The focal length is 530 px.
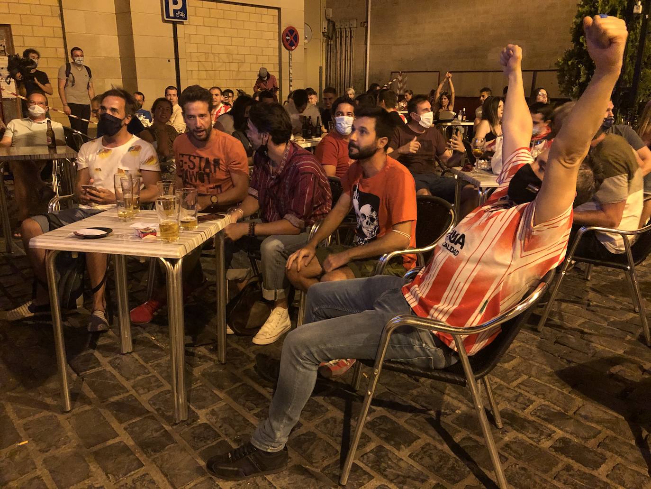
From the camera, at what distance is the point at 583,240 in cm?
336

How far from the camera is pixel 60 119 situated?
10.0 meters

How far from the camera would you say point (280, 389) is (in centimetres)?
207

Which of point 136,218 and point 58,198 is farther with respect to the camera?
point 58,198

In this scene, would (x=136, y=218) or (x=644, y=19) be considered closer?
(x=136, y=218)

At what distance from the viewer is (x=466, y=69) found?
16.4 m

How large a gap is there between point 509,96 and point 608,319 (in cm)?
210

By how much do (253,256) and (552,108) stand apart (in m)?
3.32

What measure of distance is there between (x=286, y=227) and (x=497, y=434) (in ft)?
5.36

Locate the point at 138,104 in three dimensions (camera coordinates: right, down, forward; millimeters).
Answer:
(-1387, -1034, 3920)

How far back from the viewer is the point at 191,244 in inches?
90.7

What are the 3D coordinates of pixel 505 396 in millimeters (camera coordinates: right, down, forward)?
(927, 780, 2725)

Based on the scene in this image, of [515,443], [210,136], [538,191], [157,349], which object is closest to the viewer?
[538,191]

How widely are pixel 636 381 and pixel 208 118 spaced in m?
3.07

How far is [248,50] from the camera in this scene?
42.1 feet

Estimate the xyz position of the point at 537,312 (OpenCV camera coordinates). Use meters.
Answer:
(1.49, 0.48, 3.73)

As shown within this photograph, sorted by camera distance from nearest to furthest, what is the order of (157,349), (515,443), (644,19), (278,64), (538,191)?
(538,191)
(515,443)
(157,349)
(644,19)
(278,64)

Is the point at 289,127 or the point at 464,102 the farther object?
the point at 464,102

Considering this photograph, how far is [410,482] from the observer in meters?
2.11

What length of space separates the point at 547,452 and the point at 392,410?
2.33 ft

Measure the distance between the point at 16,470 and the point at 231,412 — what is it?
898 mm

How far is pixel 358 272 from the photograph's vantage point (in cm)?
284

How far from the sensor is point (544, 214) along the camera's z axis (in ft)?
5.59
